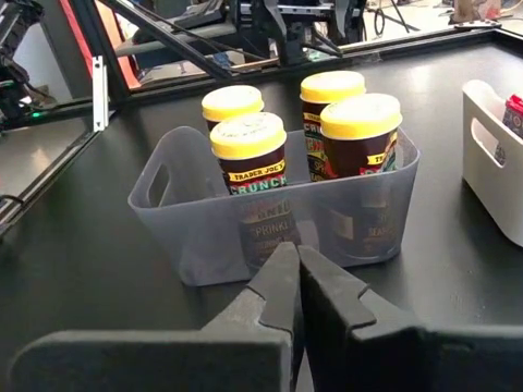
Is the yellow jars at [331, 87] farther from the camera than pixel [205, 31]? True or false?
false
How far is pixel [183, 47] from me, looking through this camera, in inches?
approx. 28.4 in
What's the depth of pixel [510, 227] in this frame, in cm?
approx. 24.9 cm
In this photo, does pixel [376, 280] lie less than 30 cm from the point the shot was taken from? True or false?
true
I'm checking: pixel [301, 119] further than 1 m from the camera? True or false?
false
